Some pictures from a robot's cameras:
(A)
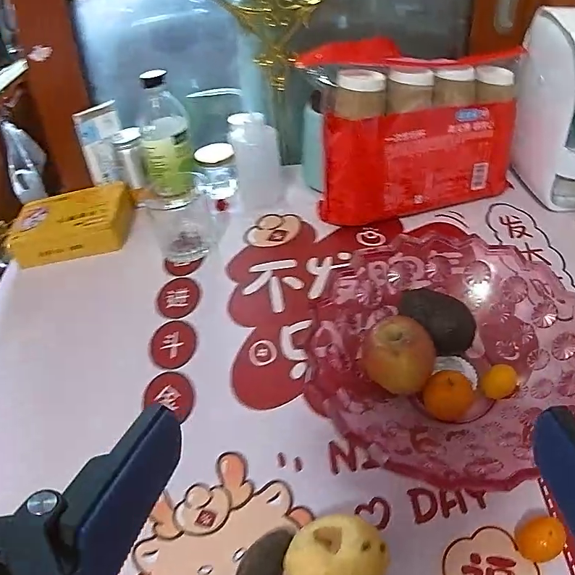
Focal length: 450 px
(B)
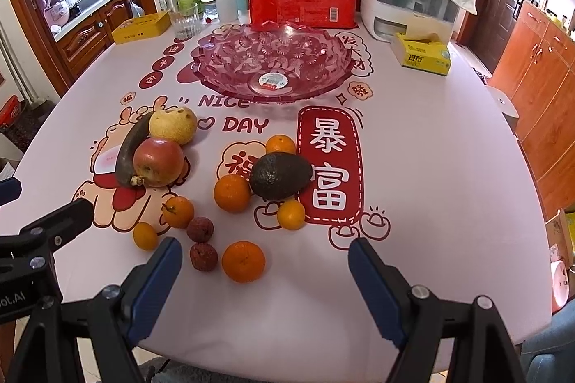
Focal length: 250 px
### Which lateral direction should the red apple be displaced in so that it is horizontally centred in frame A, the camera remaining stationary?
left

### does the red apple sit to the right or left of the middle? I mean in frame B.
left

